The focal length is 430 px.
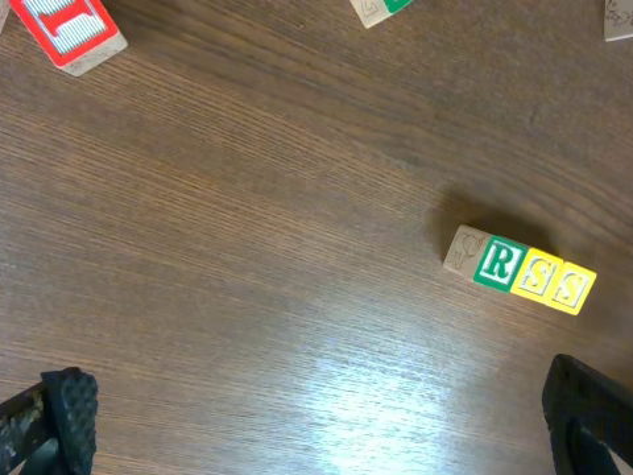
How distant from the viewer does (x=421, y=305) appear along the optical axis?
11.21 inches

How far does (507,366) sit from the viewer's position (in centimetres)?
31.9

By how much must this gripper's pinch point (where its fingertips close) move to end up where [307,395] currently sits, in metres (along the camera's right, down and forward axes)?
(-0.002, 0.068, 0.182)

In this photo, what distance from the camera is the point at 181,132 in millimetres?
218

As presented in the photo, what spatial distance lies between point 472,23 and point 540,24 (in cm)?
4.7

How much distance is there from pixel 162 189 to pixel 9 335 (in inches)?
4.35

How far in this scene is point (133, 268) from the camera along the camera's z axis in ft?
0.745

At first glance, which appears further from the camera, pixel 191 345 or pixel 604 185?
pixel 604 185

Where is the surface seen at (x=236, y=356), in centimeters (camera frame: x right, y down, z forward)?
(-4.8, 7.2, 25.6)

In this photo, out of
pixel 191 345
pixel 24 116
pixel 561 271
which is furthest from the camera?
pixel 561 271

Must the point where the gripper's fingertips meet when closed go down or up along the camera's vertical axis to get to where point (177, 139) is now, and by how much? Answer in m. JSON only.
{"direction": "up", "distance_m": 0.084}

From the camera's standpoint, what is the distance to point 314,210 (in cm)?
24.8

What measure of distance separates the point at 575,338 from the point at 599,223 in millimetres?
90

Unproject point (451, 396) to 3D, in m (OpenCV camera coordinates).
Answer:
(0.098, 0.115, 0.311)

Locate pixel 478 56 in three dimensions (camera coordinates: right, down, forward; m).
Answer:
(0.095, -0.107, 0.255)

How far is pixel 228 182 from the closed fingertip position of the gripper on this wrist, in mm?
156

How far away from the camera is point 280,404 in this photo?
27.3cm

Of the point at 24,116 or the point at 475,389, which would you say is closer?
the point at 24,116

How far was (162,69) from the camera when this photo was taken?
209 millimetres

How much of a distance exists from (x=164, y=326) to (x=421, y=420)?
0.635 ft

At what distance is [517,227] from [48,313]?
0.289 metres

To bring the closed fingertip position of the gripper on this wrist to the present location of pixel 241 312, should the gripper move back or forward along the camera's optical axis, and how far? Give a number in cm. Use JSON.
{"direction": "forward", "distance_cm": 15.5}

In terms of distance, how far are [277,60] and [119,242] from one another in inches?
4.97

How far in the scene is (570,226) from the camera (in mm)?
304

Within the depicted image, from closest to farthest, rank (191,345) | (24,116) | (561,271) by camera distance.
(24,116), (191,345), (561,271)

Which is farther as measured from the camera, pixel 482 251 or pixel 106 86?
pixel 482 251

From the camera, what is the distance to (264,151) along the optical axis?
0.762ft
